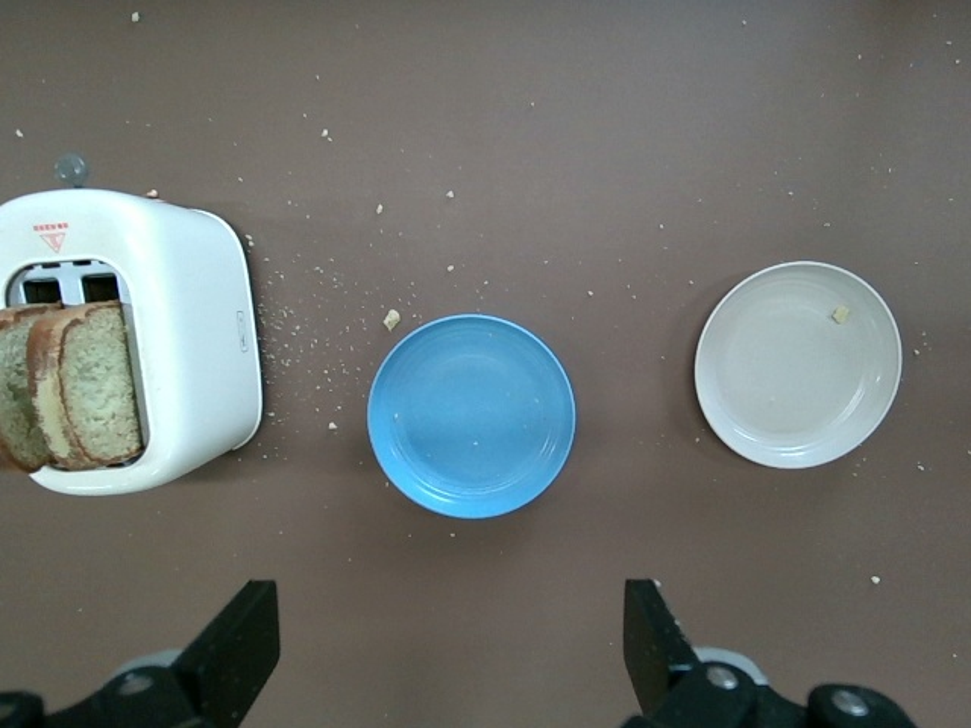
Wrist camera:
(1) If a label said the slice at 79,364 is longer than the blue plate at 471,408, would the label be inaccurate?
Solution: Yes.
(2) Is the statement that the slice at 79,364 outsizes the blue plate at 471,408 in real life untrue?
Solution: Yes.
